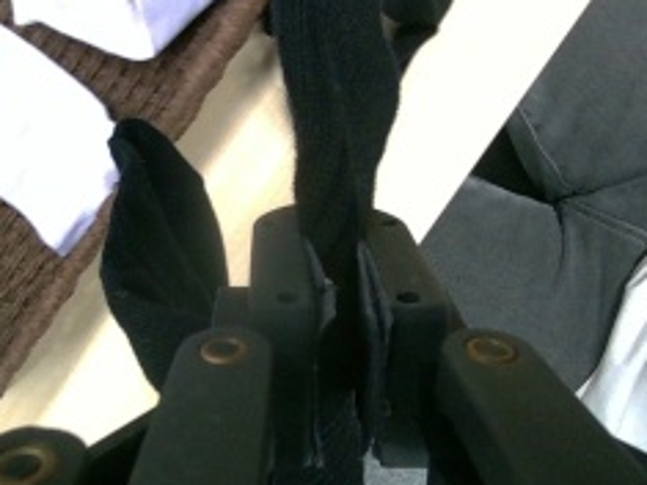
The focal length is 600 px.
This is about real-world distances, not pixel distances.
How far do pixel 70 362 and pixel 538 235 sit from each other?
40.0 cm

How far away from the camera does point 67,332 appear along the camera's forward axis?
14.54 inches

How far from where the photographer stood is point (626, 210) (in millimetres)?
535

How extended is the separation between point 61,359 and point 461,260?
0.332m

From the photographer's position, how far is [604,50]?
1.632 ft

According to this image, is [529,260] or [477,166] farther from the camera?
[477,166]

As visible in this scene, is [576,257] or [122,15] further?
[576,257]

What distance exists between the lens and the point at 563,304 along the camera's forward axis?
529 millimetres

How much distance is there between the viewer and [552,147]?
55.7 centimetres

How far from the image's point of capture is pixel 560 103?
52.7 cm

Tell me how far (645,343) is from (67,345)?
43.3 centimetres

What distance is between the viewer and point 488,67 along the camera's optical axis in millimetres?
389

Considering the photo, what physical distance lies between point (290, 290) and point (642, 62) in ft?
1.671

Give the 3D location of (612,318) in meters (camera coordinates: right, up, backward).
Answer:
(0.238, -0.062, -0.522)

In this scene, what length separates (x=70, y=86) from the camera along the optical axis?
0.325 meters

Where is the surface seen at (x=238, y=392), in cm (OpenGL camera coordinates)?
(-0.9, -1.6, -6.3)

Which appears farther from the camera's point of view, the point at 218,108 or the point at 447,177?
the point at 447,177

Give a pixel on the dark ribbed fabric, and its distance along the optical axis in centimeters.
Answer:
(340, 122), 9.1 centimeters
